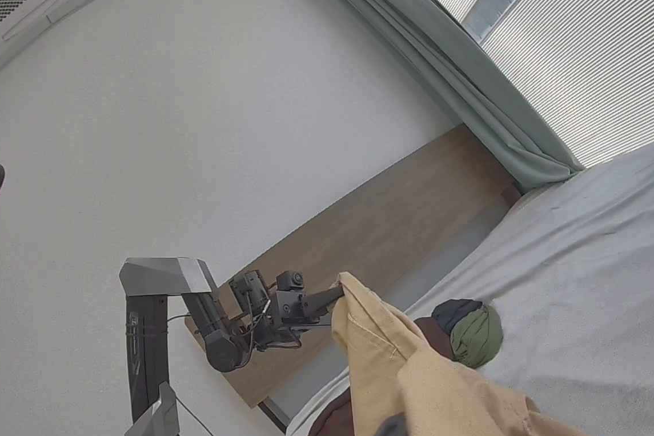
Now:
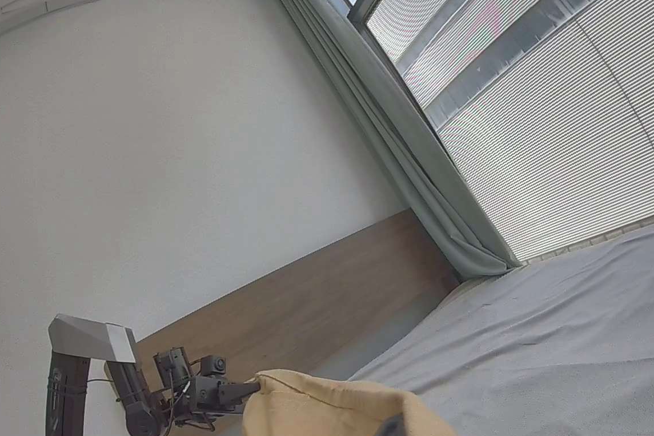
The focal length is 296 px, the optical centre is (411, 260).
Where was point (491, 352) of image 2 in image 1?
[569, 246]
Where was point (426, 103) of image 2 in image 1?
[461, 18]
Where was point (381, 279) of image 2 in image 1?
[443, 198]
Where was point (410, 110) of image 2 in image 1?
[447, 21]
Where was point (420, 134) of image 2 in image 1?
[462, 44]
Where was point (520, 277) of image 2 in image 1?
[586, 178]
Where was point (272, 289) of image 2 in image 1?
[336, 220]
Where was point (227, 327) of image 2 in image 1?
[298, 262]
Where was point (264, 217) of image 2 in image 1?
[316, 153]
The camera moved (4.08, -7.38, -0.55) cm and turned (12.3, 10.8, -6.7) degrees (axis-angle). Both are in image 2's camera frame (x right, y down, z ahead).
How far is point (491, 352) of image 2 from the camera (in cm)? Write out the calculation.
Same point in image 1: (569, 246)
Lens distortion: too large to triangulate
Depth: about 67.3 cm
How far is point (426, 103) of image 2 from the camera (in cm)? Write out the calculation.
Same point in image 1: (461, 18)
Lens distortion: too large to triangulate
Depth: about 136.0 cm
